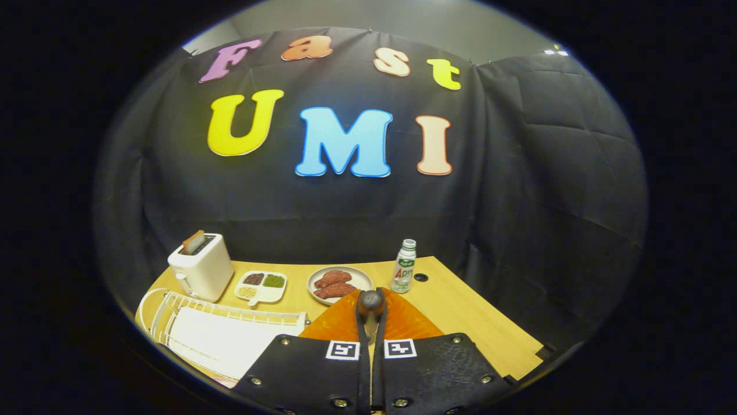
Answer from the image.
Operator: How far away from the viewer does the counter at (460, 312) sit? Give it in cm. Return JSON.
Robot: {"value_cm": 40.7}
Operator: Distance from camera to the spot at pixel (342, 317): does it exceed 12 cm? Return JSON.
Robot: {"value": false}
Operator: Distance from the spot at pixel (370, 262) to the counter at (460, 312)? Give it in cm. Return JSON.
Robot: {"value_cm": 46.7}
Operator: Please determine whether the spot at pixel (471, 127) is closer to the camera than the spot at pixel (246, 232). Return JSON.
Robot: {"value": false}
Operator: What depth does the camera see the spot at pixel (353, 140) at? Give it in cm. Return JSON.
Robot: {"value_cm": 68.2}
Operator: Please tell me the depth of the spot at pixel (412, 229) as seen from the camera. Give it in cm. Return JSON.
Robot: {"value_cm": 81.6}
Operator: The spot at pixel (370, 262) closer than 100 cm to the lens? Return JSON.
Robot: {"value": true}
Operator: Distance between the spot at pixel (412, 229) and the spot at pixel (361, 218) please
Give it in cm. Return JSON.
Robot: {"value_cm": 23.8}
